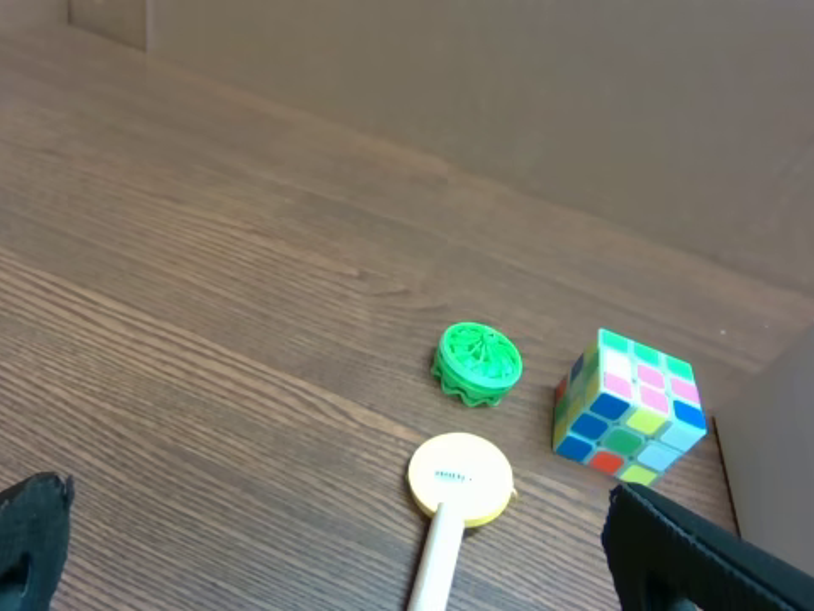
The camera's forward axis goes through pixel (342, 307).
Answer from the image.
Question: Suppose the camera sits at the origin with axes x right, y up, z backward. Where, in meters, is the green round disc?
Answer: 0.081, -0.034, -0.329

